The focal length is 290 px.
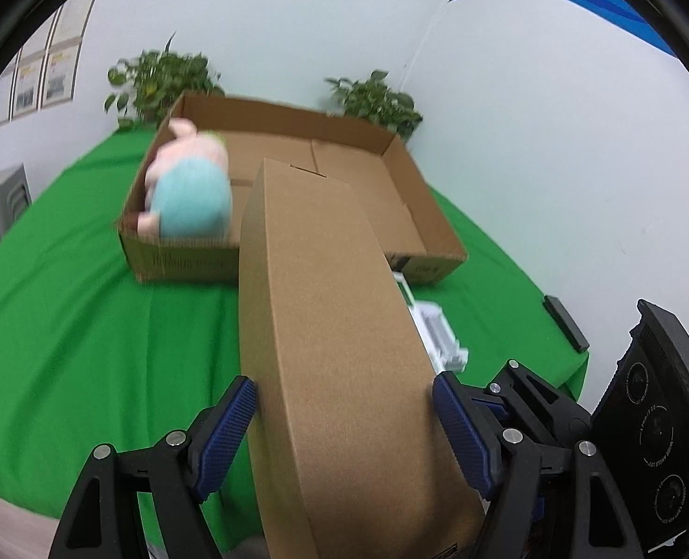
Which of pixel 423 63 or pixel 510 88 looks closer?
pixel 510 88

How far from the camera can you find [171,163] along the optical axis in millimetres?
253

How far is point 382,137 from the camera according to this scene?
0.587 metres

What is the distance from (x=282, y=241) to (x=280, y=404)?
0.086 meters

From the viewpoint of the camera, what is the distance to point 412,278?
41.6 centimetres

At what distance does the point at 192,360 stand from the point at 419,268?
1.027 feet

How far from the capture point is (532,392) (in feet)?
0.424

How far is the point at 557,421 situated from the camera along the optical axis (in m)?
0.108

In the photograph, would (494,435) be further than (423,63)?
No

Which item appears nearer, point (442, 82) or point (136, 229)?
point (136, 229)

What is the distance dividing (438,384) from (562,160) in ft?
2.759

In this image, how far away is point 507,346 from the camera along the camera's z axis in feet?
1.255

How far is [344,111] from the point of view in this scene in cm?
126.7

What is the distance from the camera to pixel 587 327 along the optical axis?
53.6cm

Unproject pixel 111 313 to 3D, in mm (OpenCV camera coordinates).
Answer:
(-232, 28, 215)

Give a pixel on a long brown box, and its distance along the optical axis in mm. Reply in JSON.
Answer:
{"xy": [325, 333], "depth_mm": 119}

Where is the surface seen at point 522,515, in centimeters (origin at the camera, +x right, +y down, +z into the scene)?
(4.0, 5.2, 3.8)

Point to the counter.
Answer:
(65,329)

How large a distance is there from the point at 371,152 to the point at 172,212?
492 mm
